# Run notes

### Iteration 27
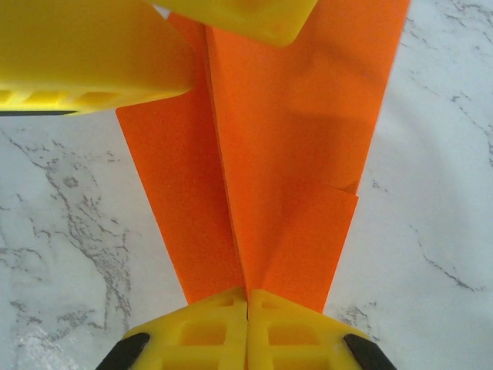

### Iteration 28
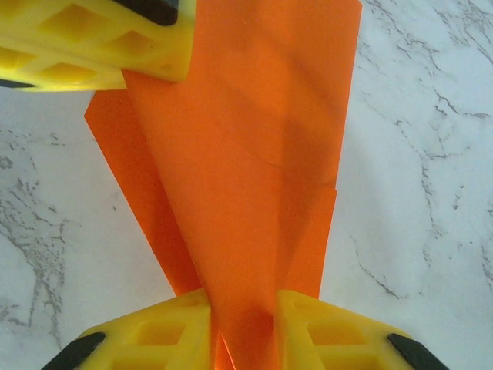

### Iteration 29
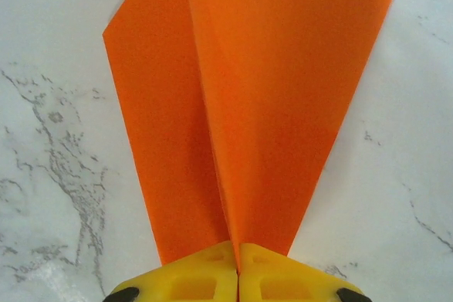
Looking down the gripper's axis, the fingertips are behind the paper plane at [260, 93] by four centimetres.
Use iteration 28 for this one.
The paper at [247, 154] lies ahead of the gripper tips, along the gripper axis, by four centimetres.
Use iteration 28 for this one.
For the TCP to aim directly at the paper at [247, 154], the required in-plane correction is zero centimetres to the left and four centimetres up.
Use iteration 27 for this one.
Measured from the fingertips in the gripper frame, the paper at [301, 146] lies two centimetres to the right, four centimetres up and four centimetres forward.
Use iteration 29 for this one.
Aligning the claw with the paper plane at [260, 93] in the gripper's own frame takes one centimetre to the right and four centimetres up.
